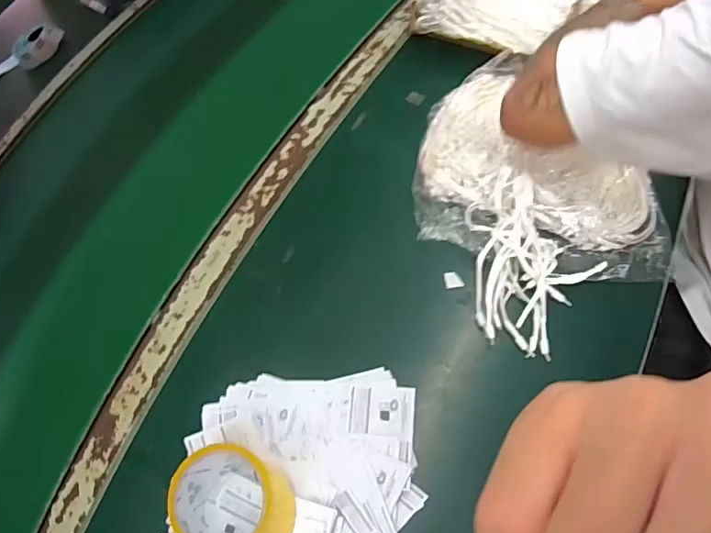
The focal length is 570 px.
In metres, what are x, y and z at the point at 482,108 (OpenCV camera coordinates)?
(0.131, -0.169, 0.570)

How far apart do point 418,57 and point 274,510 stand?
549 mm

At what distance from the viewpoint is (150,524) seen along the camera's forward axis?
1.429 ft

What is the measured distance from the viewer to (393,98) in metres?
0.650

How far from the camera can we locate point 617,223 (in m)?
0.519

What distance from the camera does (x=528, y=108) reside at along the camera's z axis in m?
0.427

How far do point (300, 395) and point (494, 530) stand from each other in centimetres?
38.6

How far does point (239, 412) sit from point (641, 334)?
38.4cm

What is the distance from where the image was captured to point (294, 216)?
0.578 metres

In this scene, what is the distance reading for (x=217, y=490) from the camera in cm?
43.8

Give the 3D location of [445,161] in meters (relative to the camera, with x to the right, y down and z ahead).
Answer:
(0.090, -0.106, 0.559)

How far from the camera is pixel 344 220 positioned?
573 millimetres

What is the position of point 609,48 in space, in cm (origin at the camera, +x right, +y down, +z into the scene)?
(19.2, -17.3, 38.3)

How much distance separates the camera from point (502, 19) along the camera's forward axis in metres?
0.625

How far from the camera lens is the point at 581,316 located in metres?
0.499
